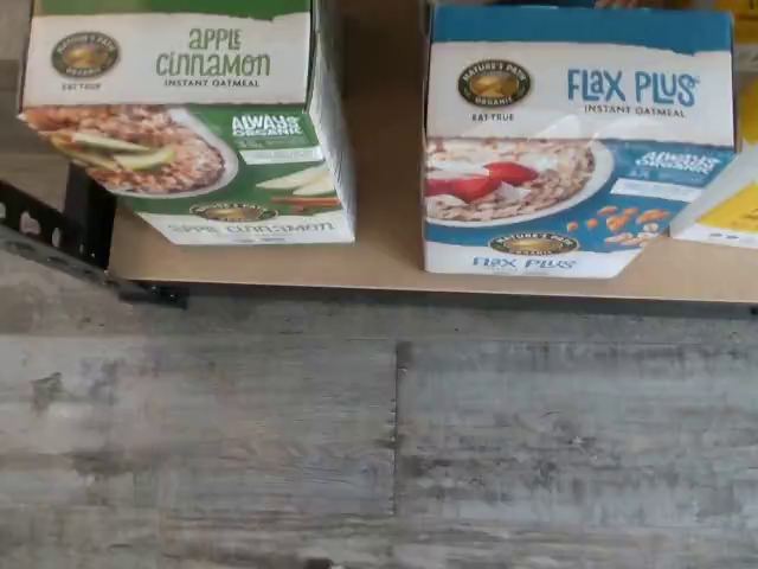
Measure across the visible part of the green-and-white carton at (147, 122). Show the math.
True size ≈ 15.1 cm
Opposite edges: (27, 122), (344, 122)
Size in the image = 344 - 27 = 317 px
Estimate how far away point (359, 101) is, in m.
0.511
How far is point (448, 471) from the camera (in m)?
0.542
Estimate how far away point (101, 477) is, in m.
0.560
